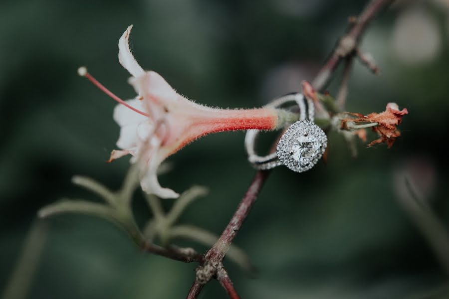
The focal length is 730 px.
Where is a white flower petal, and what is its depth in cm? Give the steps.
Location: (152, 176)
Edge pixels: (151, 138), (159, 197)
Span in pixels = sqrt((159 - 151)^2 + (197 - 138)^2) = 60 px
Real span ≈ 1.2 cm
Distance from the camera = focal length * real span / span in pixels = 730 * 1.2 / 60 = 14.6 cm
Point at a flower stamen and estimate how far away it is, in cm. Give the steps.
Location: (106, 90)
Edge pixels: (78, 69), (149, 116)
Span in pixels = sqrt((149 - 78)^2 + (116 - 69)^2) = 85 px
Real span ≈ 1.9 cm
Distance from the camera = focal length * real span / span in pixels = 730 * 1.9 / 85 = 16.3 cm
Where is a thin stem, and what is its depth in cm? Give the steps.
Location: (174, 253)
Edge pixels: (141, 246), (203, 258)
Span in pixels = sqrt((203 - 141)^2 + (258 - 246)^2) = 63 px
Real span ≈ 1.2 cm
Distance from the camera = focal length * real span / span in pixels = 730 * 1.2 / 63 = 13.9 cm
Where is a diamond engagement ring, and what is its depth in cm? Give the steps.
Location: (293, 140)
Edge pixels: (258, 169), (314, 118)
Span in pixels = sqrt((314 - 258)^2 + (169 - 118)^2) = 76 px
Real span ≈ 1.7 cm
Distance from the camera = focal length * real span / span in pixels = 730 * 1.7 / 76 = 16.3 cm
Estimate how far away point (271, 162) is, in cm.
16.5
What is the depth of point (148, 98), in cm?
15.0
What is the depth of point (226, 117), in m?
0.158
